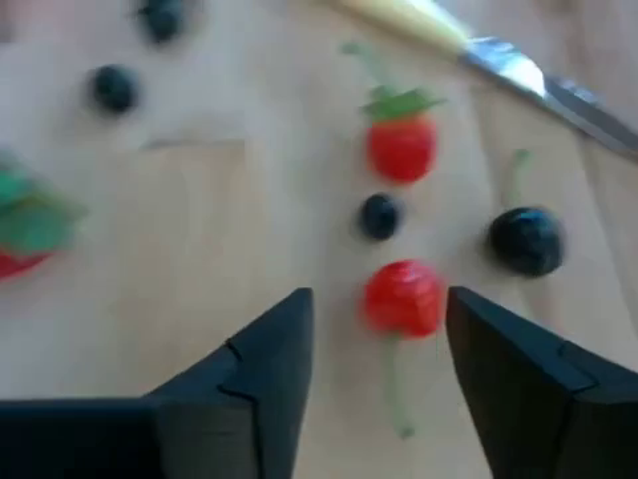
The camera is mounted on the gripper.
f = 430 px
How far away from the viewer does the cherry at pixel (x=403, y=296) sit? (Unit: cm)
Roughly 13.0 cm.
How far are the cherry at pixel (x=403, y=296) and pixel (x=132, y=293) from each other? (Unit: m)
Just about 0.082 m.
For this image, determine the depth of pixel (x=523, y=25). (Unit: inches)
Its depth is about 7.0 in.
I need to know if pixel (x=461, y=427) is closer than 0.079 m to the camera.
No
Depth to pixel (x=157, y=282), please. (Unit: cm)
The depth is 13.5 cm.
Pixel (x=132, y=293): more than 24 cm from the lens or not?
No
